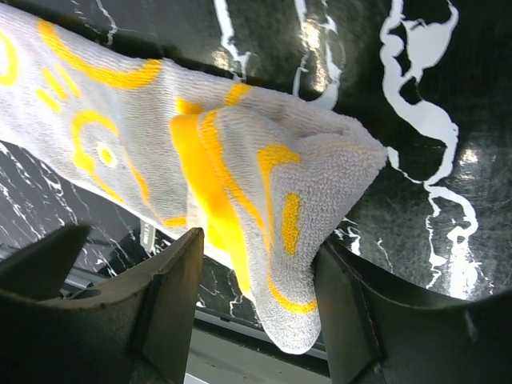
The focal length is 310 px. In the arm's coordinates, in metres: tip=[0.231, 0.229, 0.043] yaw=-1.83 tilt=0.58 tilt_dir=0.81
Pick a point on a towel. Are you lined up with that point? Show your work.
Towel: at (189, 148)
Spot straight below the gripper: (260, 230)
Offset right in the picture ~ -0.041 m
Offset up in the picture ~ 0.033 m
Picture right, in the arm's axes = (cos(yaw), sin(yaw)) = (cos(-1.83), sin(-1.83)) = (-0.256, -0.967)
Picture up, in the arm's axes = (-sin(yaw), cos(yaw)) = (0.967, -0.256)
Move = offset right * picture right + offset up * picture up = -0.041 * (-0.256, -0.967) + 0.033 * (0.967, -0.256) = (0.042, 0.031) m
Target = tip + move = (0.231, 0.229) + (0.042, 0.031) = (0.273, 0.260) m
Length of the move = sqrt(0.042**2 + 0.031**2) = 0.052 m
Lined up (within 0.02 m)? 0.052 >= 0.02, so no
